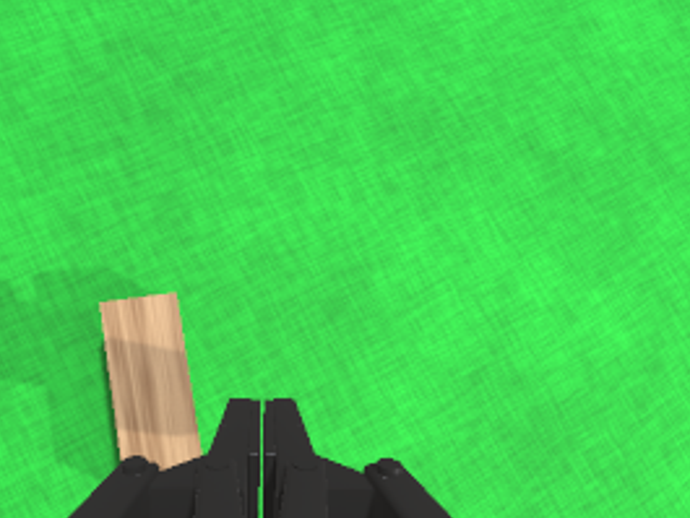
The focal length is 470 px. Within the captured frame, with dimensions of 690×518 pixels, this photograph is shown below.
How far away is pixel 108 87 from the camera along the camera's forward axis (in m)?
0.185

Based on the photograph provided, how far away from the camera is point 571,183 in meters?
0.244

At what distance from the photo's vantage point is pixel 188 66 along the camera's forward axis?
19.9cm

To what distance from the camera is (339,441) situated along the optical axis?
172 mm

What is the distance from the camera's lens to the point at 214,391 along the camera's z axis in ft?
0.533

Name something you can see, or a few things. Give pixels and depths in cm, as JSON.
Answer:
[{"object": "block", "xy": [149, 378], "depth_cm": 13.4}]

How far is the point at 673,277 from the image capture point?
0.810 feet

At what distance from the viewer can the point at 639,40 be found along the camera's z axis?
284mm

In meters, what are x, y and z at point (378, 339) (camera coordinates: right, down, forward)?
(0.011, 0.034, 0.190)

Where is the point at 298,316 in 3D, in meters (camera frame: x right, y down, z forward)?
(-0.020, 0.023, 0.182)

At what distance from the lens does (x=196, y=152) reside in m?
0.189
